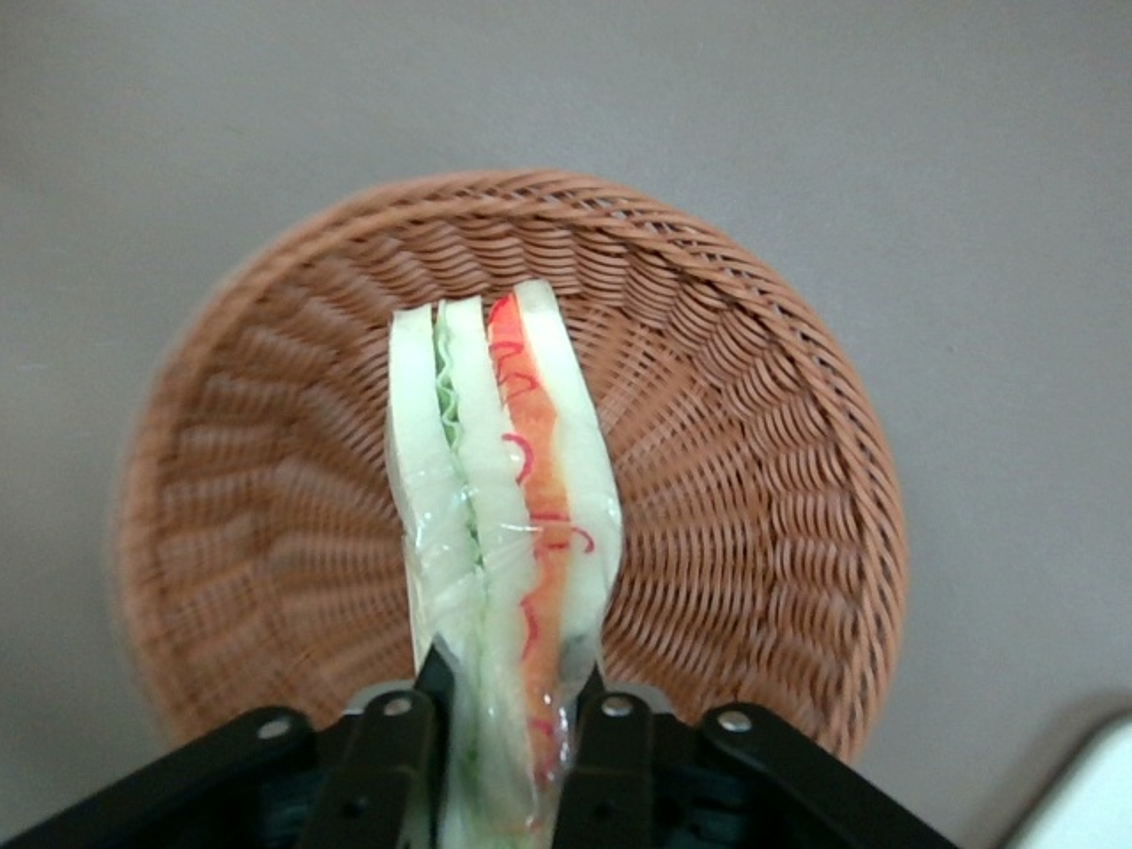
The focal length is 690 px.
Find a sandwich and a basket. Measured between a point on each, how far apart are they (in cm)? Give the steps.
Sandwich: pixel (504, 513), depth ~ 14.2 cm
Basket: pixel (743, 460), depth ~ 28.8 cm
Gap across the image ~ 8.6 cm
Depth gap = 28.8 - 14.2 = 14.6 cm
Total distance = sqrt(gap across the image**2 + depth gap**2) = sqrt(8.6**2 + 14.6**2) = 16.9 cm
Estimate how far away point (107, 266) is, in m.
0.30
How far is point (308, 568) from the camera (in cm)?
30.0
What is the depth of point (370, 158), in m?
0.29
